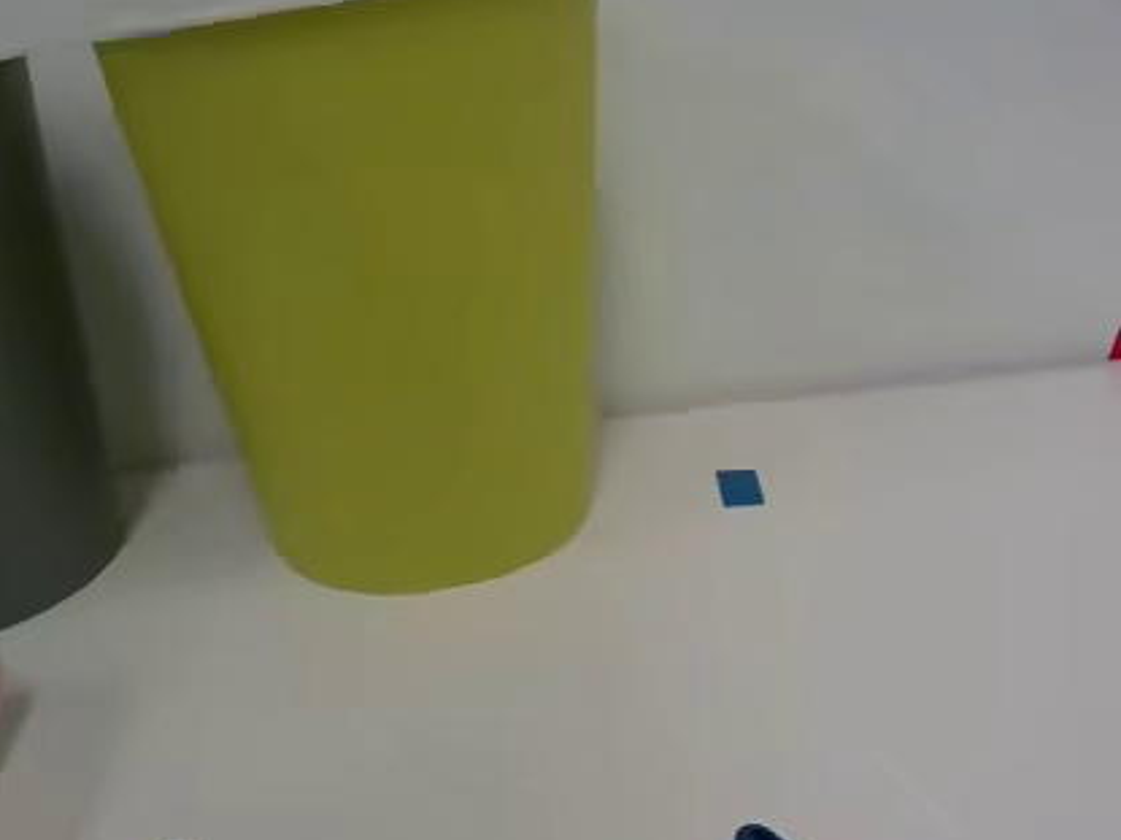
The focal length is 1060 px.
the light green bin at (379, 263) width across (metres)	0.166
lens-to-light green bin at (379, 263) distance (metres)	0.377
